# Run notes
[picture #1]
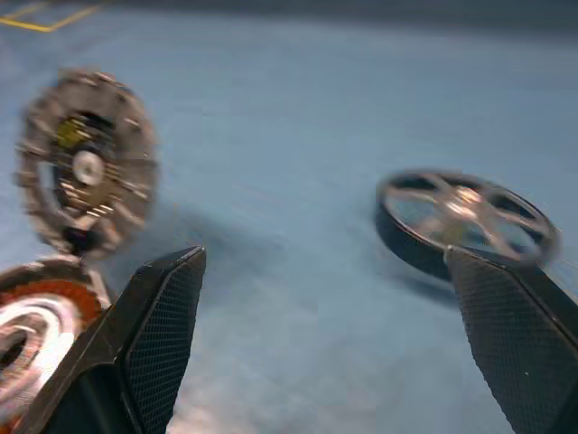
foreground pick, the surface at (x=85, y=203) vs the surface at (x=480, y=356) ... the surface at (x=480, y=356)
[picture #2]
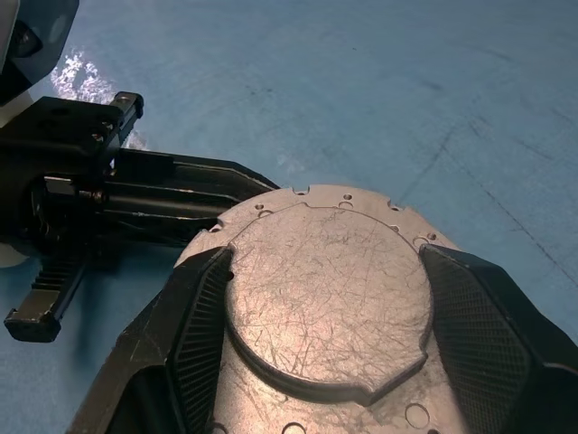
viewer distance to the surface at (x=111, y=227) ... 13 centimeters
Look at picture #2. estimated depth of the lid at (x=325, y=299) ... 9 centimeters
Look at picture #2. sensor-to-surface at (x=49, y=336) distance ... 11 centimeters
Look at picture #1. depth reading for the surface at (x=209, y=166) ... 28 centimeters
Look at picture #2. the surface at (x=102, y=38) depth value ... 28 centimeters
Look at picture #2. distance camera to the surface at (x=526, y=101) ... 22 centimeters
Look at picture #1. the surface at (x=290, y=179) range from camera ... 26 centimeters
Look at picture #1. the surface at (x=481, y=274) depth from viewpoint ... 8 centimeters
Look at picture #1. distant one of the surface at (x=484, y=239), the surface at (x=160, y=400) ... the surface at (x=484, y=239)
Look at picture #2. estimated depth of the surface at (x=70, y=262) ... 12 centimeters
